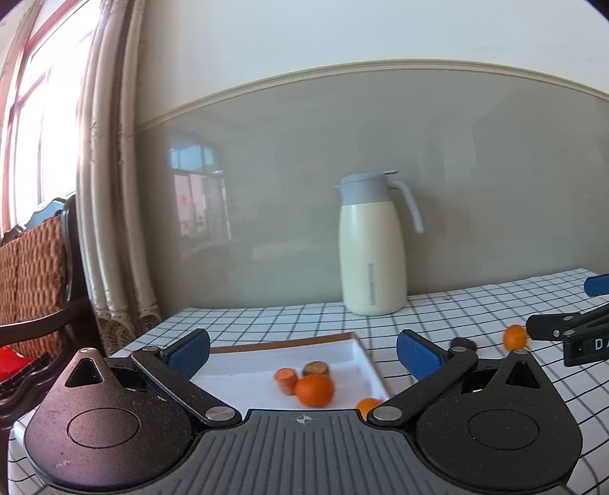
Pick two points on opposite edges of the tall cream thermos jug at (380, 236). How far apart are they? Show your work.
True size ≈ 26.7 cm
Edges: (376, 172), (386, 313)
Apparent size = √((386 - 376)² + (313 - 172)²) = 141 px
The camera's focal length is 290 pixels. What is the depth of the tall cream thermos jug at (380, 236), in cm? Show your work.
Depth = focal length · true size / apparent size = 290 · 26.7 / 141 = 54.9 cm
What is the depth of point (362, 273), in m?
0.52
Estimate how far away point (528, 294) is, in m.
0.47
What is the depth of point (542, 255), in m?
0.55
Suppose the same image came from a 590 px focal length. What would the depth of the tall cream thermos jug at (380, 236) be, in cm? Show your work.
Depth = focal length · true size / apparent size = 590 · 26.7 / 141 = 111.7 cm
